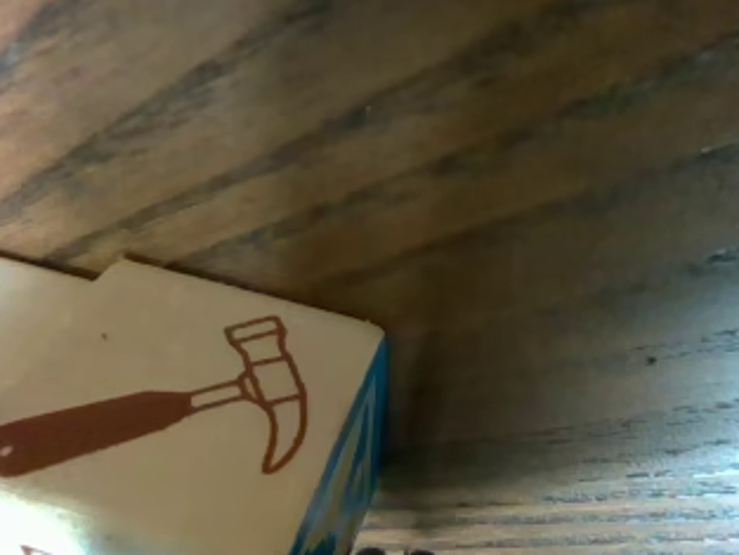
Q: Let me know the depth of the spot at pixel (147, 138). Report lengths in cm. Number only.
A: 7.2
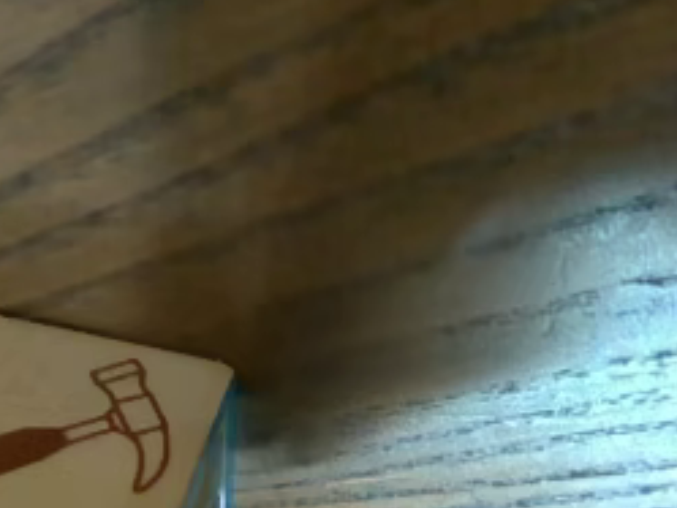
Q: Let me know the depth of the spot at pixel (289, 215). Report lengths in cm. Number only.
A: 8.5
